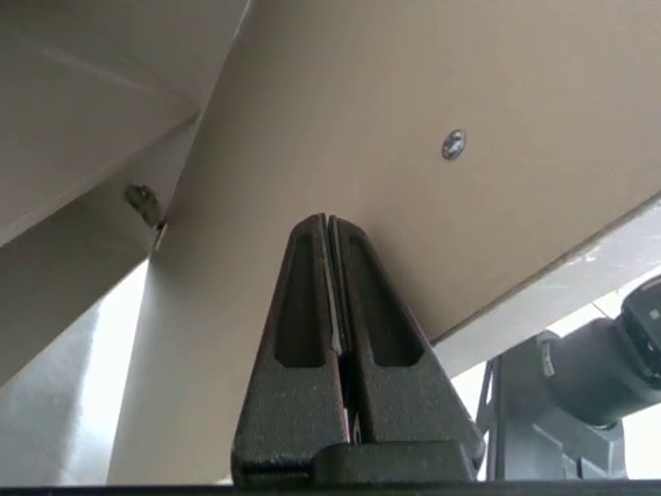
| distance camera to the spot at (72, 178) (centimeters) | 32.9 |
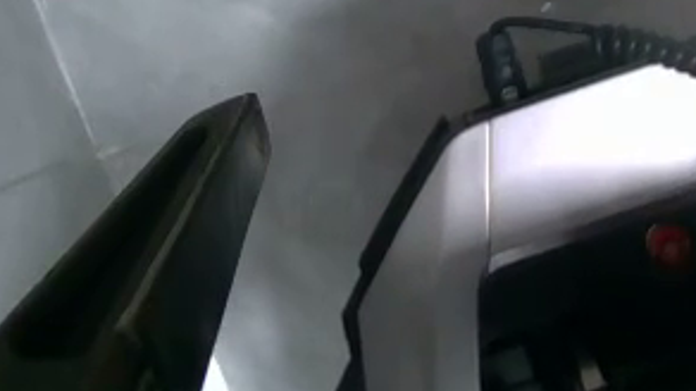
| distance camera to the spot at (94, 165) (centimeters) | 72.5 |
